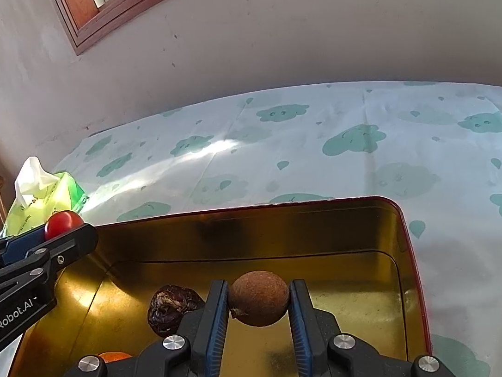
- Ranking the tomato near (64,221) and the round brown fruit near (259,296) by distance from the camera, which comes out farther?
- The tomato
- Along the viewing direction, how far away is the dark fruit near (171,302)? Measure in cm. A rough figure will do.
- 16 cm
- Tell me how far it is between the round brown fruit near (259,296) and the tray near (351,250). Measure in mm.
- 81 mm
